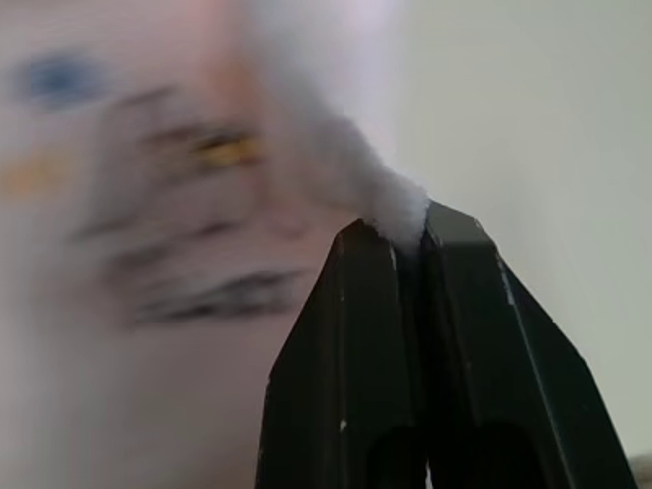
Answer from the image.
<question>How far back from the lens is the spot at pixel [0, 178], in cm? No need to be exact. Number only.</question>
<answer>10</answer>
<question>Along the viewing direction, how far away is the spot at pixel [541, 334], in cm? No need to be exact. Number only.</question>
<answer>7</answer>
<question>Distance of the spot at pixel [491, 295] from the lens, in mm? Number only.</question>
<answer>69</answer>
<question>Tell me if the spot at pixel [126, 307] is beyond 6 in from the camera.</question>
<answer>No.</answer>
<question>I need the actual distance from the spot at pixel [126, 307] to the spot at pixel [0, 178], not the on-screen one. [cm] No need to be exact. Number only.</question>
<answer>3</answer>
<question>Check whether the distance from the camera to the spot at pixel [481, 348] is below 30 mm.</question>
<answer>No.</answer>
